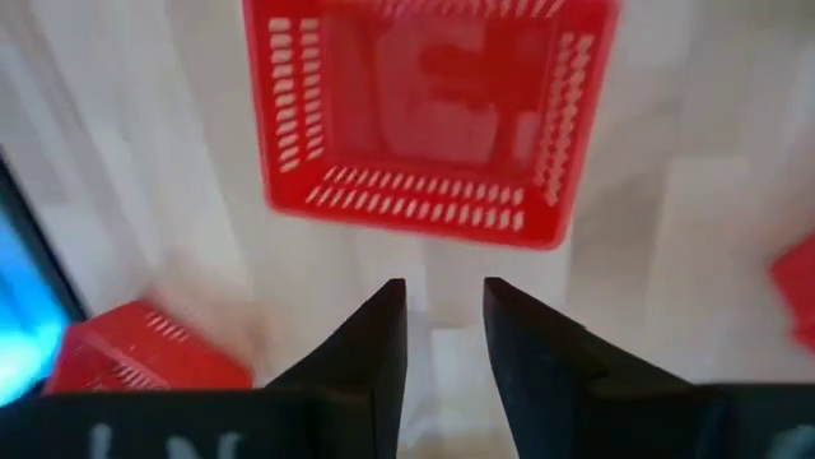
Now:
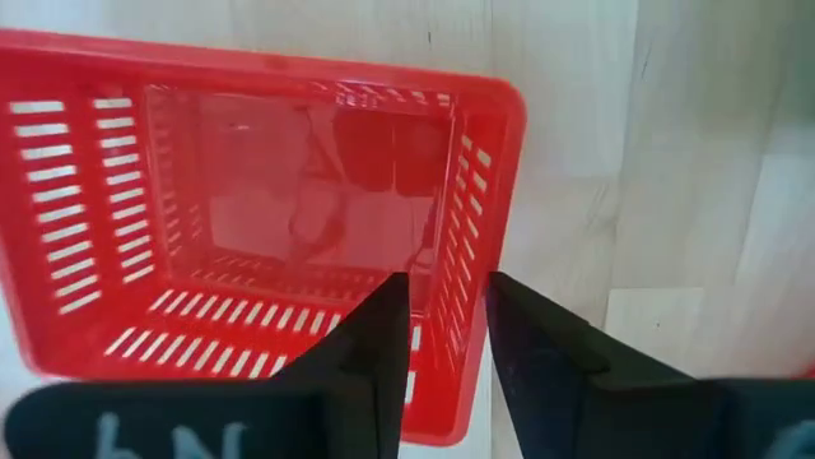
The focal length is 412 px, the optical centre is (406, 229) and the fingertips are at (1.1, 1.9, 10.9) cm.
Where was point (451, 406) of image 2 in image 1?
[555, 226]
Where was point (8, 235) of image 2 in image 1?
[264, 112]
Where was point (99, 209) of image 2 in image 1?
[300, 102]
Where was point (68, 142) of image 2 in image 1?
[289, 50]
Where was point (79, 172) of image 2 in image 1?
[293, 73]
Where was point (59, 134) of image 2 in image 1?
[286, 44]
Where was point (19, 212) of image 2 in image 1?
[268, 99]
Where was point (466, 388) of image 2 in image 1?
[564, 217]
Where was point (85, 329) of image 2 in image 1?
[293, 184]
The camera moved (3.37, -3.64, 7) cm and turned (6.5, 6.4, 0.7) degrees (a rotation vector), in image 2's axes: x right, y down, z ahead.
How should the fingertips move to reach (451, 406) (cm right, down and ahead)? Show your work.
Match in image 1: (555, 226)
Lens distortion: small
With the camera's turn undone = (555, 226) rotated by (-6.5, -6.4, -0.7) degrees = (506, 271)
Shift in y = 271 - 406 = -135 px
Pixels from centre = 271 - 229 = 42 px
Depth = (focal length × move down - pixels from centre × move ahead) / shift = (412 × (-3.64) - 42 × 7) / (-135) = (-1499.68 - 294) / (-135) = -1793.68 / (-135) = 13.3 cm
Right of the camera = (x - centre x) × depth / focal length = (451 - 406) × 13.3 / 412 = 1.5 cm
Down from the camera = (y - centre y) × depth / focal length = (406 - 229) × 13.3 / 412 = 5.7 cm
From the fingertips = (right, down, depth) - fingertips = (1.5, 5.7, 13.3) - (1.1, 1.9, 10.9) = (0.4, 3.8, 2.4) cm
Would the fingertips close on that exact spot? no
